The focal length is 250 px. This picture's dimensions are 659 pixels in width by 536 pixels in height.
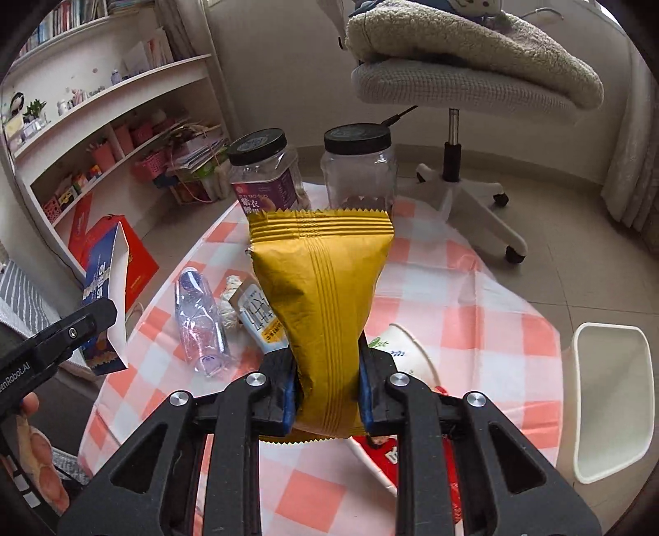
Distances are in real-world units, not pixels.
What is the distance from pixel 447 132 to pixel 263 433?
1247 millimetres

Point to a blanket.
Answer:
[473,43]

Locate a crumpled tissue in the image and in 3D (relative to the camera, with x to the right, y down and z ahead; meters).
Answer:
(228, 317), at (-0.128, 0.061, 0.302)

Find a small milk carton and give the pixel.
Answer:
(262, 317)

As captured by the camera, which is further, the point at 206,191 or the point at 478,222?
the point at 206,191

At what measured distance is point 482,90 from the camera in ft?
0.845

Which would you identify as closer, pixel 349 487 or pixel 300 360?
pixel 300 360

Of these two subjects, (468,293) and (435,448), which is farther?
(468,293)

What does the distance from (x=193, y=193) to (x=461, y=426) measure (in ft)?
4.660

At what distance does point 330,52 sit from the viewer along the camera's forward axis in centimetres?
80.8

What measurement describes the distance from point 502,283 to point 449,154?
0.382 m

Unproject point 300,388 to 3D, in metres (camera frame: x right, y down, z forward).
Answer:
(-0.011, 0.044, 0.086)

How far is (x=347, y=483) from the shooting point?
0.569 ft

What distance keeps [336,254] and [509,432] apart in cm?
7.9

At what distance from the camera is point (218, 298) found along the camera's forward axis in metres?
0.359

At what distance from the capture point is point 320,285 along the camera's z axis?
79mm

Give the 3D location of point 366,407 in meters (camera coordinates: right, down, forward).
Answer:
(0.012, 0.043, 0.070)

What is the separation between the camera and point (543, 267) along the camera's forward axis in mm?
578

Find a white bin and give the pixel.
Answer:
(609,408)

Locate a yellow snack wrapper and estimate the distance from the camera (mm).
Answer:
[325, 297], 79 mm

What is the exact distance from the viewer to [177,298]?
12.33 inches

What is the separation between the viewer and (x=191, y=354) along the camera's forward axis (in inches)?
10.18

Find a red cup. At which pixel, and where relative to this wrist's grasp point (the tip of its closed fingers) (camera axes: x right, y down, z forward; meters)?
(383, 458), offset (0.041, 0.109, 0.024)
